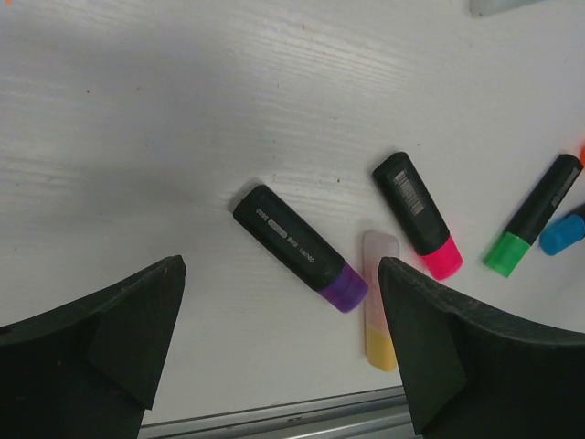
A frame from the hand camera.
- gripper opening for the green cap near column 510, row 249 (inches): 1.2
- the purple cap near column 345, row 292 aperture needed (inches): 1.0
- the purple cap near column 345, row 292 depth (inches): 8.8
